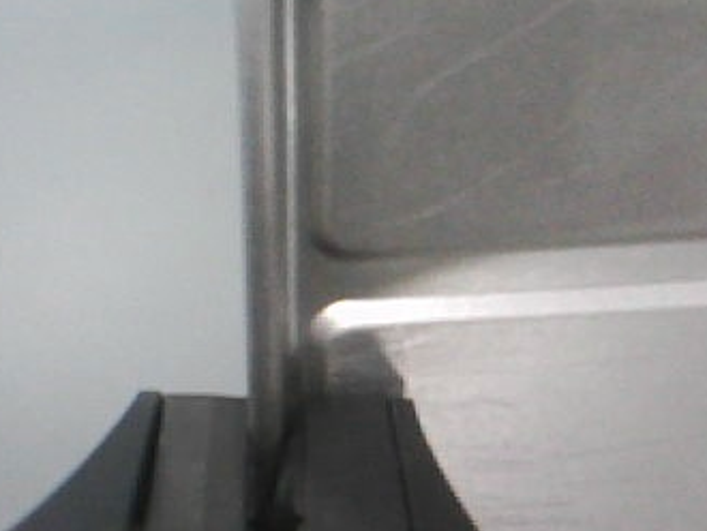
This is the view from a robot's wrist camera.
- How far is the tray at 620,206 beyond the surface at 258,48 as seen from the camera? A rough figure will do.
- by 4 cm
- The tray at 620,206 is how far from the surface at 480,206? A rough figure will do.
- Close to 2 cm.
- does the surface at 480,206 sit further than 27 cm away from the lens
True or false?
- false
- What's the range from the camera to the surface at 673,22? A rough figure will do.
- 14 cm or so.
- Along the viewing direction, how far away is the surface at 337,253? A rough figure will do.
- 15 cm, roughly.
